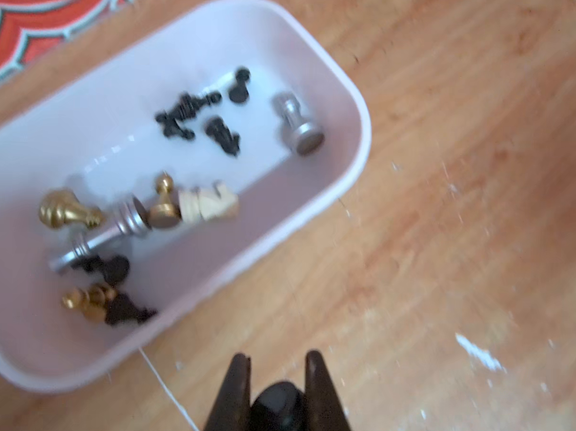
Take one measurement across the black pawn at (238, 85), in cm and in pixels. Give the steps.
Real span ≈ 3.1 cm
Opposite edges: (237, 103), (240, 67)
Span in pixels = sqrt((240 - 237)^2 + (103 - 67)^2) = 36 px
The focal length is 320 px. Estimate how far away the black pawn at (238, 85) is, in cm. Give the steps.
Distance = focal length * real span / span in pixels = 320 * 3.1 / 36 = 27.6 cm
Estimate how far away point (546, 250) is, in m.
0.219
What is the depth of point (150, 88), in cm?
24.9
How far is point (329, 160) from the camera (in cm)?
24.9
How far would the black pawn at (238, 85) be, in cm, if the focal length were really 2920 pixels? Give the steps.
Distance = focal length * real span / span in pixels = 2920 * 3.1 / 36 = 251.4 cm
